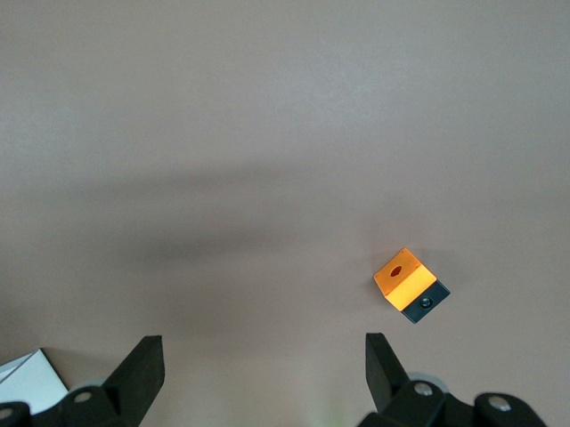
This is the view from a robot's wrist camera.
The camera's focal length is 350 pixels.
Point x=280, y=101 to the orange block near x=404, y=280, how far? I need it in inches. Leave out the unit. -> 12
Is the camera more than 12 in away from the orange block near x=404, y=280? Yes or no? -> yes
Depth comparison between point x=85, y=379 and point x=280, y=101: which is farther? -> point x=85, y=379
Could you estimate how far point x=83, y=342 is from the camera? I need it in inches. Leave out the unit. -> 24
What's the z-distance of point x=295, y=284 from the camera? I need it in inches. Leave out the unit. -> 22
Is point x=240, y=305 nearer the camera than point x=231, y=20 is? Yes or no? -> no
Depth to point x=401, y=193, please. I need it in inches. Leave out the unit. -> 21
